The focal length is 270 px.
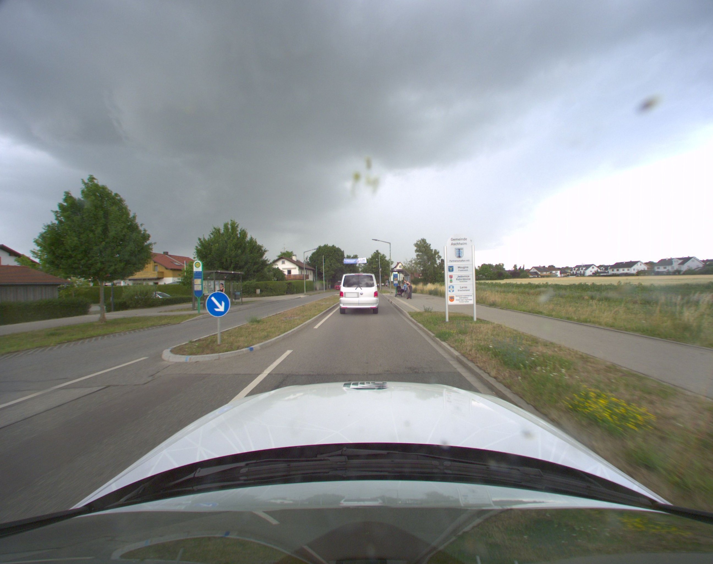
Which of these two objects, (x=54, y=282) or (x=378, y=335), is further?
(x=54, y=282)

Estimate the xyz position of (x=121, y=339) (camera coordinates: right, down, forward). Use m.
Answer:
(-7.55, 1.83, 8.39)

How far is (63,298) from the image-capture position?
16257 millimetres

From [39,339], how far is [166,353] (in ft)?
30.4

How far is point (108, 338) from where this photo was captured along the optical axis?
8.84 meters

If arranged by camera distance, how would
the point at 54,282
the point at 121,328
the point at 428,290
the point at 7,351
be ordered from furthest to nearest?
the point at 428,290 > the point at 54,282 > the point at 121,328 > the point at 7,351

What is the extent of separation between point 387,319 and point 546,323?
547 cm

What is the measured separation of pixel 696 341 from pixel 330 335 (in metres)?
8.38

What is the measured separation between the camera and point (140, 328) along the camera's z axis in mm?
11289

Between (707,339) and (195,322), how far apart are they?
54.1ft

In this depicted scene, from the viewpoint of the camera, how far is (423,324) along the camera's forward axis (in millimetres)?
8754

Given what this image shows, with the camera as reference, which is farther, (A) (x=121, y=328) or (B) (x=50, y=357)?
(A) (x=121, y=328)

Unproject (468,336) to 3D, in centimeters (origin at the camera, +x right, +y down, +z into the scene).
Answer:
(257, 132, 640)

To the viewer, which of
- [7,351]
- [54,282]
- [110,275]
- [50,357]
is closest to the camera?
[50,357]

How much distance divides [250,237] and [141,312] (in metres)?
9.97

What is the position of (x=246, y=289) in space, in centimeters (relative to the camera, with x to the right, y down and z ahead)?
(-1532, 124, 3540)

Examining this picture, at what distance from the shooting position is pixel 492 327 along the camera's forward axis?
7.70m

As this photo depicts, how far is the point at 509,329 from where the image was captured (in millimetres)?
7321

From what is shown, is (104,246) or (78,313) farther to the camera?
(78,313)

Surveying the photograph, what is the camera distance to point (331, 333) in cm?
804

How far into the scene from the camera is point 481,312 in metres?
12.1

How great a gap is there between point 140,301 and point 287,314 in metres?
15.1

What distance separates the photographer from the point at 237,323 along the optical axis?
1098cm
